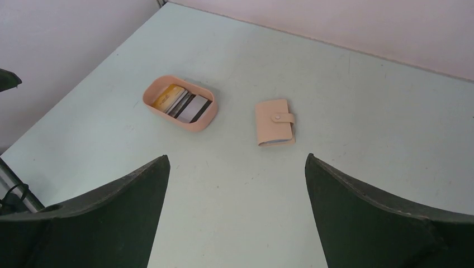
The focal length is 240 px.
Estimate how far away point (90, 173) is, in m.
0.560
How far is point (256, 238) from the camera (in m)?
0.423
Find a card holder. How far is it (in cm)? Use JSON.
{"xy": [274, 117], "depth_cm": 51.3}
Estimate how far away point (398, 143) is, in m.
0.456
